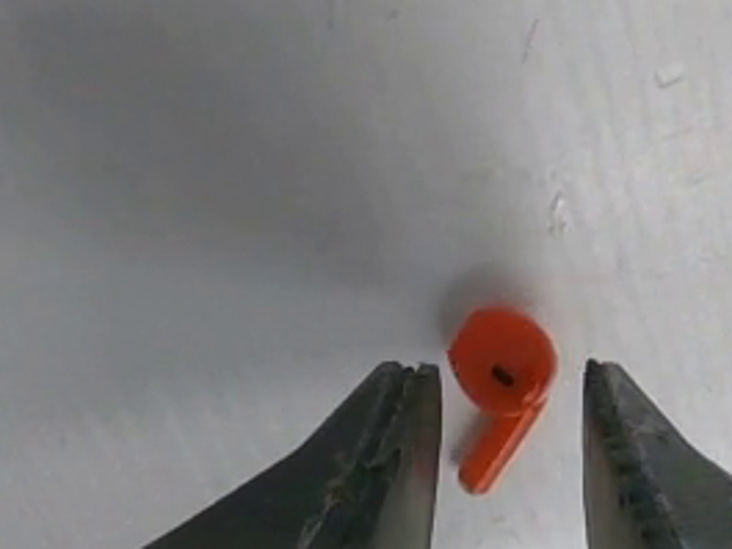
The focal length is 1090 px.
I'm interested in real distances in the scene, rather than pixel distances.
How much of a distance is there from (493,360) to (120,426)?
0.058 metres

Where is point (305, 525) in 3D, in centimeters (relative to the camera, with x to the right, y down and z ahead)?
(-0.5, 2.0, 8.9)

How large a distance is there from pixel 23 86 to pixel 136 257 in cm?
2.8

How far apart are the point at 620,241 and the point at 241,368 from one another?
6.0cm

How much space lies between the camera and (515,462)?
0.178 meters

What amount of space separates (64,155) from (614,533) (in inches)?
3.67

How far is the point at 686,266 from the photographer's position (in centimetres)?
16.4

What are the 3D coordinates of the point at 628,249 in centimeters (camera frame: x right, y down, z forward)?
(4.0, -0.4, 16.3)

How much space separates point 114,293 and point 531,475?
7.3 cm

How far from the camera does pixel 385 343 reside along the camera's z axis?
0.167 metres

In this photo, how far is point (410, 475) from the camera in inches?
4.59

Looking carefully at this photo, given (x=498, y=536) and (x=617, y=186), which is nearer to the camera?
(x=617, y=186)

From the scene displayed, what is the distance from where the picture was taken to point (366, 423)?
4.53 inches

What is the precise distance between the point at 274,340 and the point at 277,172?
2.7 centimetres

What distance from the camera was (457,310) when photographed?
6.52 inches

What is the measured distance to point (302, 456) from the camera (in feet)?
0.350

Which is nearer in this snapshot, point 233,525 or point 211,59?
point 233,525

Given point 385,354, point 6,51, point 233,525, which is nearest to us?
point 233,525

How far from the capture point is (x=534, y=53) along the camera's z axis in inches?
5.89

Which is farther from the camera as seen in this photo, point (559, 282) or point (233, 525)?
point (559, 282)

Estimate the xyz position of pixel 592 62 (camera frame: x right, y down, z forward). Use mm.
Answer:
(32, -30, 150)

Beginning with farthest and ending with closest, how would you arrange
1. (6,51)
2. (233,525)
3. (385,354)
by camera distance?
(385,354) → (6,51) → (233,525)

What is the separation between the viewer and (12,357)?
0.165 m
